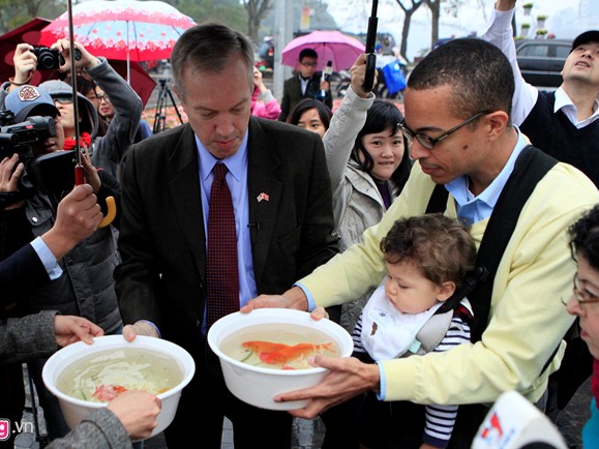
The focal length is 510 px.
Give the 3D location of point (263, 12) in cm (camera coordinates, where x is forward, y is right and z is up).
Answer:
(4390, -311, 1811)

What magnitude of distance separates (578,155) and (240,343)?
2567mm

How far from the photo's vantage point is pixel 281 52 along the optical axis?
9.16 metres

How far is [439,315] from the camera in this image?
1.75 metres

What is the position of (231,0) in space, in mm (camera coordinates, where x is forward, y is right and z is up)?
(62357, -8329, 27280)

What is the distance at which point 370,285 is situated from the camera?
2.12 metres

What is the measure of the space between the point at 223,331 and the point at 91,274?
110 centimetres

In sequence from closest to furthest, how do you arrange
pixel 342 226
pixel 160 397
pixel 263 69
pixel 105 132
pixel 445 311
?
pixel 160 397 → pixel 445 311 → pixel 342 226 → pixel 105 132 → pixel 263 69

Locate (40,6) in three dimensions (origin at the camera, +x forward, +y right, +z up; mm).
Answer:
(41435, -21150, 17806)

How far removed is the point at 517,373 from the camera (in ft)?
4.97

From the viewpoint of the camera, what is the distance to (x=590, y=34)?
11.4 feet

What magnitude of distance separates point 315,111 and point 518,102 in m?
1.45

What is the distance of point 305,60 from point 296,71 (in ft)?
2.72

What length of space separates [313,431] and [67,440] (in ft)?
7.42

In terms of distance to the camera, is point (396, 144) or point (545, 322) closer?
point (545, 322)

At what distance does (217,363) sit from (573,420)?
2.61m

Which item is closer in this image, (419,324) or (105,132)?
(419,324)

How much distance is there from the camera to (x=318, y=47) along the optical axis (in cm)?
864

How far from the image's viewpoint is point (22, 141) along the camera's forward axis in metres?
2.09

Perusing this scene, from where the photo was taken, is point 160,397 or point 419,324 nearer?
point 160,397

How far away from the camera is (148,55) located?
536cm

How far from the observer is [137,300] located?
2.07 metres

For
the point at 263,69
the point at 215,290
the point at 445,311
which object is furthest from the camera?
the point at 263,69
